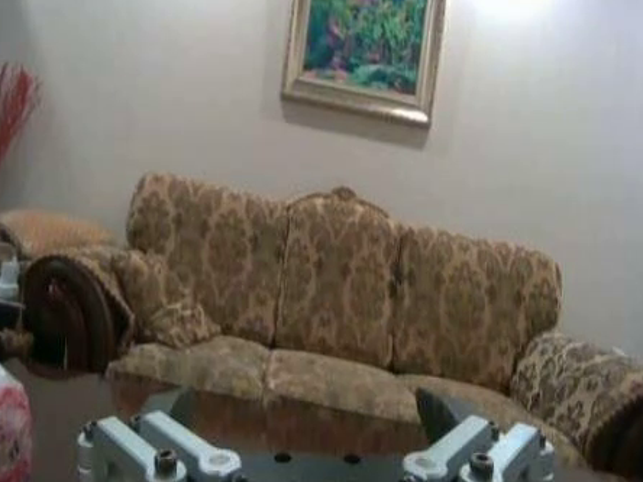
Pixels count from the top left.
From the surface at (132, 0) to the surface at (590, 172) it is 2.47m.
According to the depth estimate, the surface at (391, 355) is 2.11m from the camera.
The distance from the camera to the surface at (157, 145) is 2.39m.
